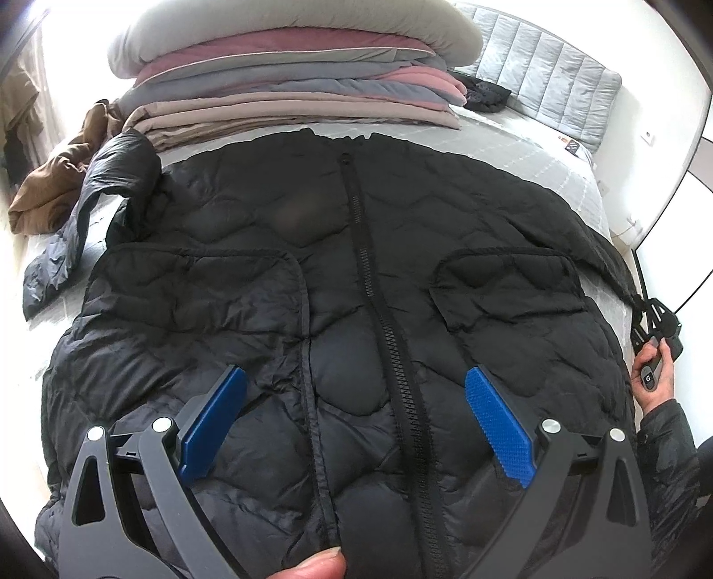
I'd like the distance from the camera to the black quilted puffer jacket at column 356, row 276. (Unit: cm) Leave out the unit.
23.6

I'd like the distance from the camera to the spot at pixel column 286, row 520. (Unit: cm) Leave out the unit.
9.3

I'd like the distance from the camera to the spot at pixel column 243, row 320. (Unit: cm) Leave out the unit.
19.2

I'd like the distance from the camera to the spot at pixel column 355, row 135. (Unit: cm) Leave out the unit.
47.6

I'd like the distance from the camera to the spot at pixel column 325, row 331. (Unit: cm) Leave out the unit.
19.3

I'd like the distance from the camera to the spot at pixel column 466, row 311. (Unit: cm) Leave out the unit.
20.8

